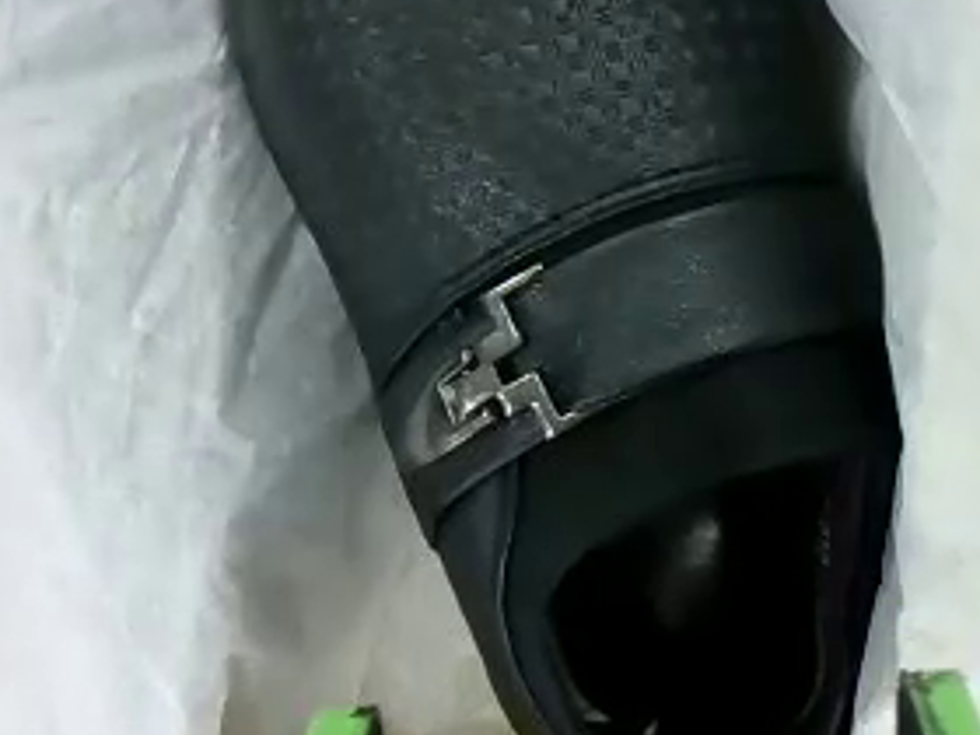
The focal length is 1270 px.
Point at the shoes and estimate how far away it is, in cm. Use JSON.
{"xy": [558, 99], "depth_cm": 18.9}
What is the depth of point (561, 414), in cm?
18.9
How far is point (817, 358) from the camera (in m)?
0.188
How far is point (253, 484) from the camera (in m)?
0.243
